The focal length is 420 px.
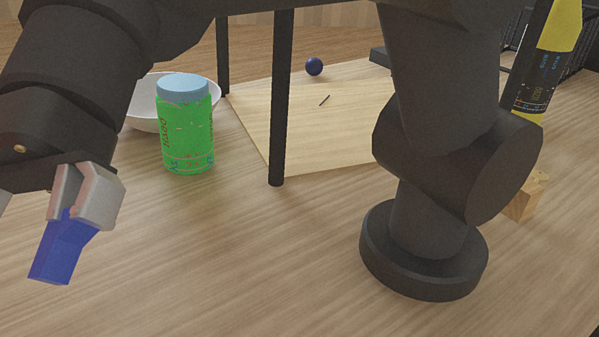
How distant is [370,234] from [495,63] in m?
0.22

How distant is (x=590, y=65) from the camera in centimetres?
107.9

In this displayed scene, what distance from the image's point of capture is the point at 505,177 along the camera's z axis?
0.36m

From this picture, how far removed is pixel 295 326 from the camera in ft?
1.26

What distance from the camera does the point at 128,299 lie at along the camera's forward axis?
394 millimetres

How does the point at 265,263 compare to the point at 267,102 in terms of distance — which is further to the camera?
the point at 267,102

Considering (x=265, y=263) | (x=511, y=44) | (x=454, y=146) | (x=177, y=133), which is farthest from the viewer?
(x=511, y=44)

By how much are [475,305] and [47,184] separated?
39.0 cm

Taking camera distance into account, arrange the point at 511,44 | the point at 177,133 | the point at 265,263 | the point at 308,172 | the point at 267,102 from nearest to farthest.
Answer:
the point at 265,263 < the point at 177,133 < the point at 308,172 < the point at 267,102 < the point at 511,44

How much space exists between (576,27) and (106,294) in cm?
74.4

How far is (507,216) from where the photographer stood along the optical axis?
21.35 inches

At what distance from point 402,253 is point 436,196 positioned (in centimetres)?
8.7

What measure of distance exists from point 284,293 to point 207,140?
23.7 cm

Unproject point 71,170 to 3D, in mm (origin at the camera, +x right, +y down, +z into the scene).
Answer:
(-108, 1, 196)

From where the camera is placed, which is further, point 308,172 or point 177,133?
point 308,172

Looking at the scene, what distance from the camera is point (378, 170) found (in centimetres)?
61.2

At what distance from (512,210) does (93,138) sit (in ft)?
1.63

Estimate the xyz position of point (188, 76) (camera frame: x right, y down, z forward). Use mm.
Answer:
(-144, -119, 539)

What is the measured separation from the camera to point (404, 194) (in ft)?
1.34

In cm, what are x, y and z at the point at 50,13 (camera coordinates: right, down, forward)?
(-13.7, -8.5, 22.9)

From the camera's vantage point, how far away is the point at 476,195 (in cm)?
33.9

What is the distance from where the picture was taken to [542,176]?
624 mm

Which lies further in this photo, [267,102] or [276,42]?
[267,102]
